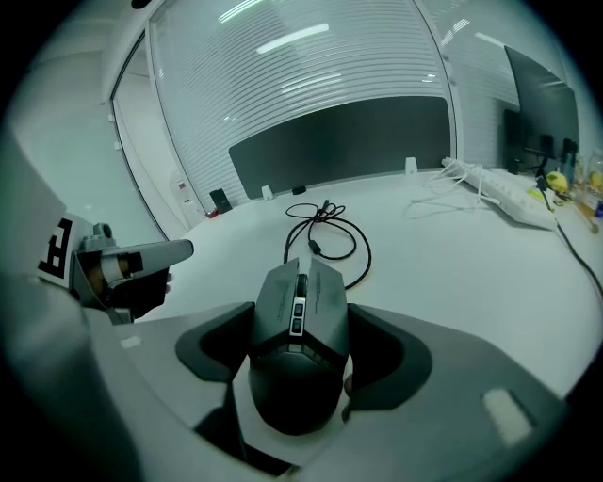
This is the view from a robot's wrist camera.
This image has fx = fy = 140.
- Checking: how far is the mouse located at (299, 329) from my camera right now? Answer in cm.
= 8.0
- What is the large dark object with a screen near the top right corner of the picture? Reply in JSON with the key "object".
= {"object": "monitor"}
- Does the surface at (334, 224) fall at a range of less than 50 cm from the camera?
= yep
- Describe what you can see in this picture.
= My gripper is holding a dark computer mouse above a white desk, with its cable loosely coiled behind it, a dark panel and blinds at the back, and a power strip and a monitor to the right.
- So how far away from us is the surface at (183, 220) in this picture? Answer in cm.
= 157.2
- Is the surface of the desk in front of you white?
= Yes, it's white.
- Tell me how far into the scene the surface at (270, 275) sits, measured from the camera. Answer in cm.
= 11.8
